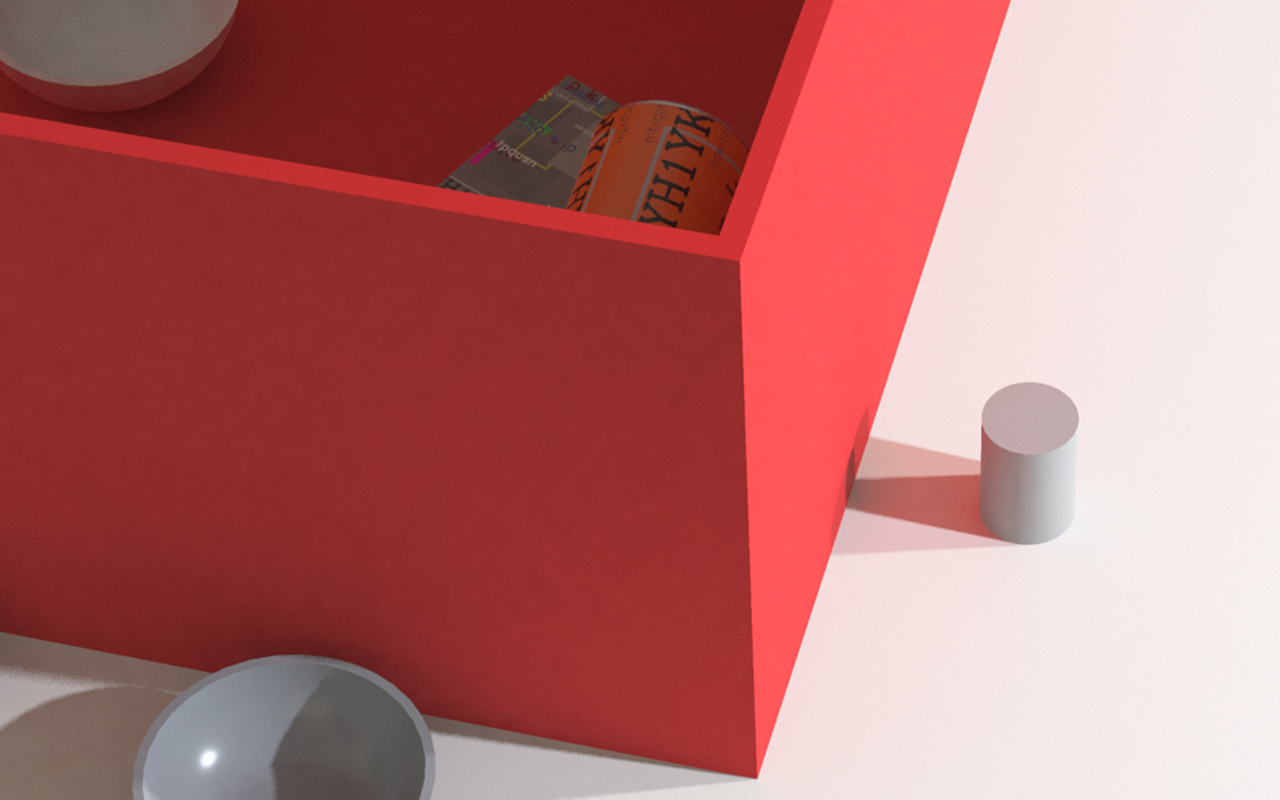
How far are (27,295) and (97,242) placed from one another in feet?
0.12

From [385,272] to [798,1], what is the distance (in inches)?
14.70

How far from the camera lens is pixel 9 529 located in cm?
146.3

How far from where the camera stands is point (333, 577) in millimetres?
1437

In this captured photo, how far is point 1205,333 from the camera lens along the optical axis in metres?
1.57

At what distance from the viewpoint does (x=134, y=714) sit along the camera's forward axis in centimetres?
147.9

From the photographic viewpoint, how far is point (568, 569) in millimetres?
1405

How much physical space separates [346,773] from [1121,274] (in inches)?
12.24

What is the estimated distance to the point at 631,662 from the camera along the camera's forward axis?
1.43 meters

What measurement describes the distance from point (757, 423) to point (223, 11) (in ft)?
1.20

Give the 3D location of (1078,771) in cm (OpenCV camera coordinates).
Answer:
(12.8, 10.9, 145.1)

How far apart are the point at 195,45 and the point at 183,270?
12.41 inches

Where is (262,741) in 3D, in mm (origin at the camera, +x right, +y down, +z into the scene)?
(-111, 101, 1460)

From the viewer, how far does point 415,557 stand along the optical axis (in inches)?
55.90

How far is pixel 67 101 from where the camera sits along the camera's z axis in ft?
5.32

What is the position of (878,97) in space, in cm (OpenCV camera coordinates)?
(7.0, -8.9, 145.1)

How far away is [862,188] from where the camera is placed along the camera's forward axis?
145.2 centimetres

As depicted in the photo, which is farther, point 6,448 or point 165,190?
point 6,448

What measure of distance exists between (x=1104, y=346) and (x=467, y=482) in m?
0.27
